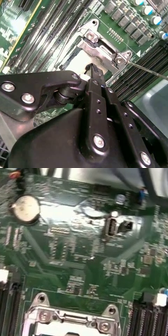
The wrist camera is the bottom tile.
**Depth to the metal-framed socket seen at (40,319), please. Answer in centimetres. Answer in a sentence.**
As far as I can tell, the metal-framed socket seen at (40,319) is 18.1 cm from the camera.

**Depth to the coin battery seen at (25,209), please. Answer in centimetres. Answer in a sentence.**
As far as I can tell, the coin battery seen at (25,209) is 18.1 cm from the camera.

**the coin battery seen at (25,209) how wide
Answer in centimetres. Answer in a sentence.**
The coin battery seen at (25,209) is approximately 2.2 cm in width.

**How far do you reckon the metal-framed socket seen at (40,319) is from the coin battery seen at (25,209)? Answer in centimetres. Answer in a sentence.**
Between the metal-framed socket seen at (40,319) and the coin battery seen at (25,209), the distance is 8.5 cm.

